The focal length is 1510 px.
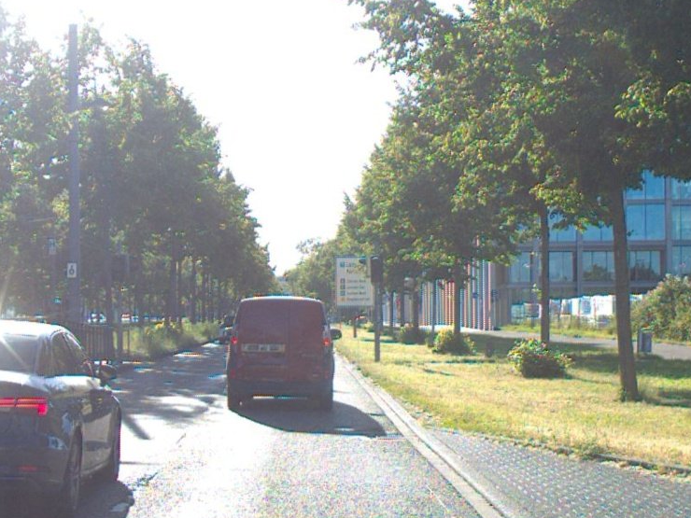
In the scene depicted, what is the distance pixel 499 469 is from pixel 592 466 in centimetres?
96

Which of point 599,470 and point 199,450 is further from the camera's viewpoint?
point 199,450

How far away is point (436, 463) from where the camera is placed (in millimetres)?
16498

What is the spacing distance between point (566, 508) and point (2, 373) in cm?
453

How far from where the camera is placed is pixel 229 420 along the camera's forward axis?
22837mm

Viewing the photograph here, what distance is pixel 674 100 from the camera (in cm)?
1895

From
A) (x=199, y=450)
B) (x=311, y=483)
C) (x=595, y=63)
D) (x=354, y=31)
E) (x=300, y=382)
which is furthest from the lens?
(x=354, y=31)

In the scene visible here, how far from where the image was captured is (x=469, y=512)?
1215cm

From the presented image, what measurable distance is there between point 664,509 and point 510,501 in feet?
4.49

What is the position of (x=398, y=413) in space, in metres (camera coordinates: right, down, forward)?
(0.87, 2.44, 25.05)

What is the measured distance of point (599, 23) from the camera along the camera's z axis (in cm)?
1719

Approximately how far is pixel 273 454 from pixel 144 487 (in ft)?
12.1

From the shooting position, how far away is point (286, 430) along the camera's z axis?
21.1 meters

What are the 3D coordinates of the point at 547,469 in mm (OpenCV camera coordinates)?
(1992, 1985, 14801)

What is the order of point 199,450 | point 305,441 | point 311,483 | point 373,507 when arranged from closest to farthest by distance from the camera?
point 373,507 → point 311,483 → point 199,450 → point 305,441

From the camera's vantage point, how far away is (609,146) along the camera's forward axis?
25.6m

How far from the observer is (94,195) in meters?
47.9

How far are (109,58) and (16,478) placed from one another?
3861 centimetres

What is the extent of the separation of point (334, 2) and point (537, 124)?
16.1 ft

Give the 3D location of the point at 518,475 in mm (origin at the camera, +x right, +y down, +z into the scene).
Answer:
(1662, 1980, 14409)

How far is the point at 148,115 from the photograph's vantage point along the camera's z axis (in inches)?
1896

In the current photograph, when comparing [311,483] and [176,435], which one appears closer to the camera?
[311,483]
